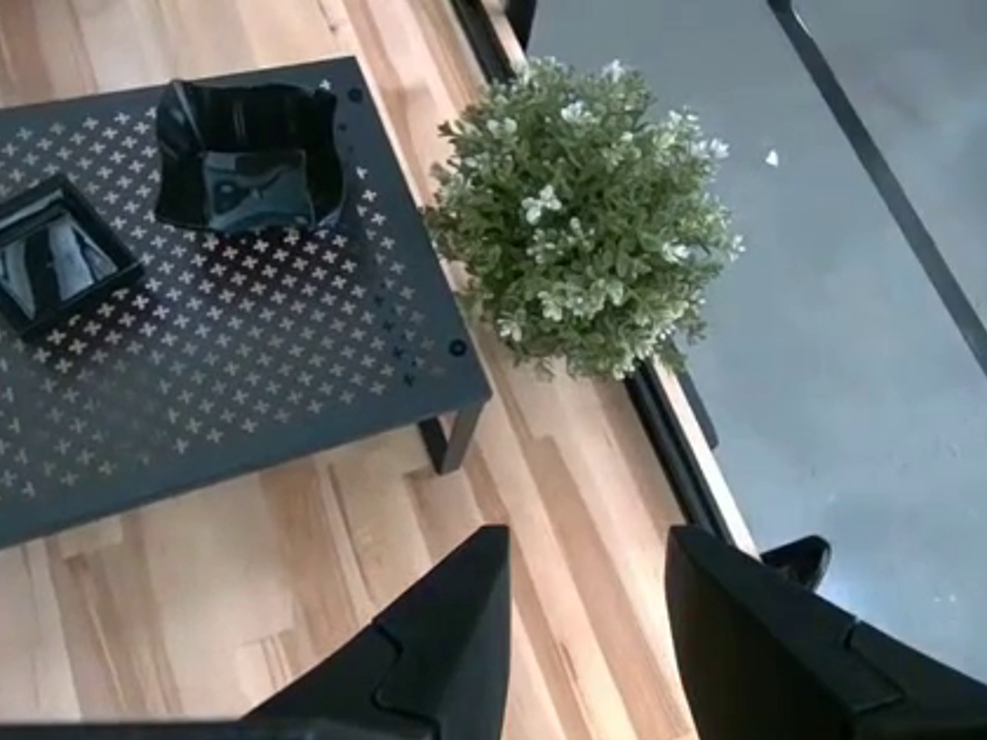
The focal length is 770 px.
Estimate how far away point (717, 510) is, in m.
0.552
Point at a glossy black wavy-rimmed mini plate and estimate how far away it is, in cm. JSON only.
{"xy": [254, 167], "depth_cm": 41.0}
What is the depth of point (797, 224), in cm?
179.0
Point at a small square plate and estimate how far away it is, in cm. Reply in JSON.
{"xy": [38, 250], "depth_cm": 36.0}
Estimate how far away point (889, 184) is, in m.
1.899
